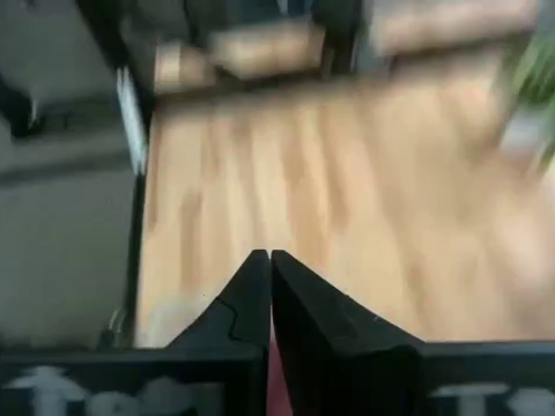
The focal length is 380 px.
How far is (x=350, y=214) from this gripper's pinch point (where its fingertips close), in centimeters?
45.6

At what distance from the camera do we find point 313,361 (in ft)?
0.225

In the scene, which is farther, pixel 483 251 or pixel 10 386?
pixel 483 251

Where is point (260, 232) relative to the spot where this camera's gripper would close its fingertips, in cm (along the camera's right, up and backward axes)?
(-2.5, -1.8, -44.3)

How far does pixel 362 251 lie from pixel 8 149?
6.766 feet

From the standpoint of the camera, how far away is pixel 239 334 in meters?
0.060

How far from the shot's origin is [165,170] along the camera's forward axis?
0.624m

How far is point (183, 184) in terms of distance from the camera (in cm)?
60.7

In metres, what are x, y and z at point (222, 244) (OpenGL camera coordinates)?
(-0.082, -0.053, -0.548)

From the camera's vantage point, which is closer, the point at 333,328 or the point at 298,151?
the point at 333,328

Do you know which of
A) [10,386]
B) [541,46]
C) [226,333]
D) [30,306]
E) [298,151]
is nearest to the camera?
[10,386]

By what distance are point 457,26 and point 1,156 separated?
2.098 m

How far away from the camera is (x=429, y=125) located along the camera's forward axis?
619 millimetres

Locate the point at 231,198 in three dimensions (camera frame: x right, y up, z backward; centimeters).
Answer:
(-7.3, 1.5, -58.6)

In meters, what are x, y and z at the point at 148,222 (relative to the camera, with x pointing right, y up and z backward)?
(-0.204, -0.023, -0.576)

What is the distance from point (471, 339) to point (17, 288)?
5.439ft

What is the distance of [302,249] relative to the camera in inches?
21.07

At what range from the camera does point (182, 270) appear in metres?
0.532

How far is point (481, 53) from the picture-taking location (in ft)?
2.248

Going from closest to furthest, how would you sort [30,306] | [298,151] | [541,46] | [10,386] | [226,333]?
[10,386] < [226,333] < [541,46] < [298,151] < [30,306]

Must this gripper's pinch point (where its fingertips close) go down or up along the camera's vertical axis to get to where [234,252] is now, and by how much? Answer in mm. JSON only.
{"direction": "down", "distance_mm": 46}

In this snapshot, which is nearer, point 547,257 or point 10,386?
point 10,386

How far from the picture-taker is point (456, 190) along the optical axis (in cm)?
56.0

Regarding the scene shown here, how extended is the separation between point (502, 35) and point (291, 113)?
15.32 inches

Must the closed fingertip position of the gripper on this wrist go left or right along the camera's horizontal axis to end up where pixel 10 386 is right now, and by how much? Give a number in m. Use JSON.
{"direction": "left", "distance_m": 0.024}

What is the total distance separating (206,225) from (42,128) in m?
0.425

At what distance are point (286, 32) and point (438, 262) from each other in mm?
516
